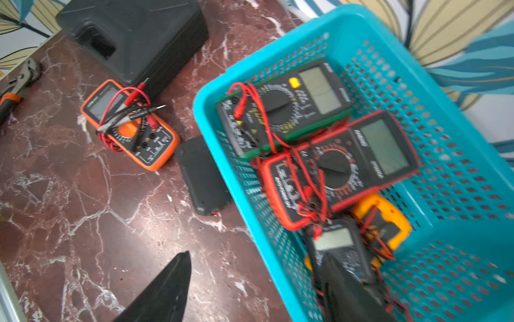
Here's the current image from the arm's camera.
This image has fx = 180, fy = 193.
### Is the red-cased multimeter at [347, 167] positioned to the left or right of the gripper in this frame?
Right.

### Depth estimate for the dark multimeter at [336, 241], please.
21.6 centimetres.

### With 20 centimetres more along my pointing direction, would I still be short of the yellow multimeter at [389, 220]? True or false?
False.

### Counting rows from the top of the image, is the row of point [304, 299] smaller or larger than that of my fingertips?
Larger.

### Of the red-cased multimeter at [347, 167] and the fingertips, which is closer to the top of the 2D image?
The red-cased multimeter at [347, 167].

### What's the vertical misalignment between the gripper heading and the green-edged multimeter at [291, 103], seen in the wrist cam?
4.4 centimetres up.

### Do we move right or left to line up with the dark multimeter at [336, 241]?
Right.

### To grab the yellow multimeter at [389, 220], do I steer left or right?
Right.

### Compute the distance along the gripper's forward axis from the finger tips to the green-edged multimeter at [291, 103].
17.0 centimetres.

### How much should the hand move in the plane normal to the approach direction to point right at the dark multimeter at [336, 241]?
10.0 centimetres right and 9.1 centimetres down.

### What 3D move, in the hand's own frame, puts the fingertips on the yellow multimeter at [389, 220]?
18.0 centimetres right, 8.7 centimetres down and 11.9 centimetres forward.

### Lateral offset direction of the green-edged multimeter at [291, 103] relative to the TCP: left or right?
Right.

